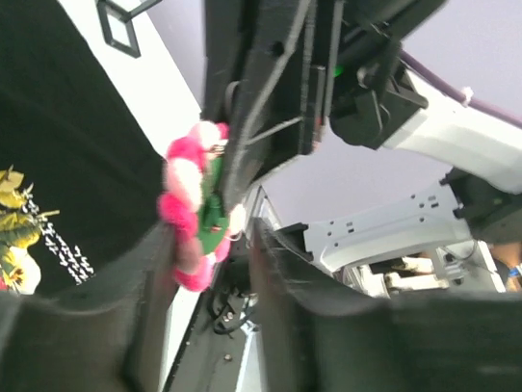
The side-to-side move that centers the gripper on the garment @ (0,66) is 0.21 metres left.
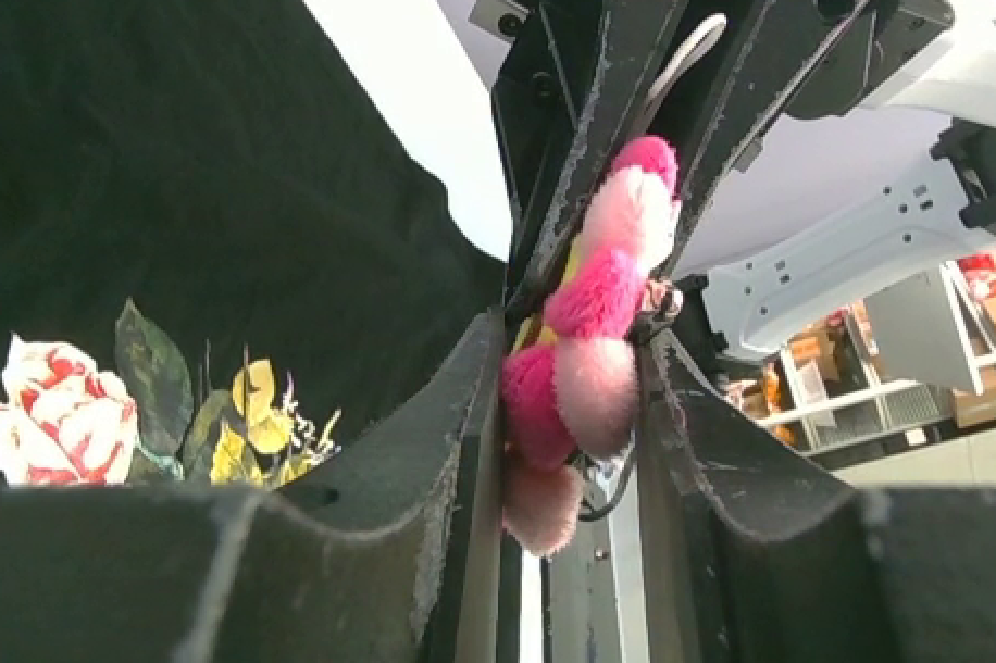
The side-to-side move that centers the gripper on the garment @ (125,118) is 0.15 metres left.
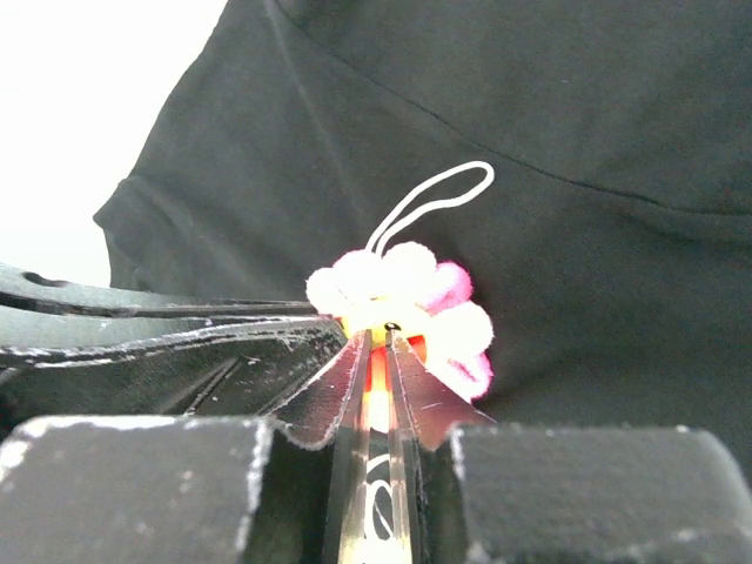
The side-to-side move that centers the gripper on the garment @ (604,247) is 0.07 metres right.
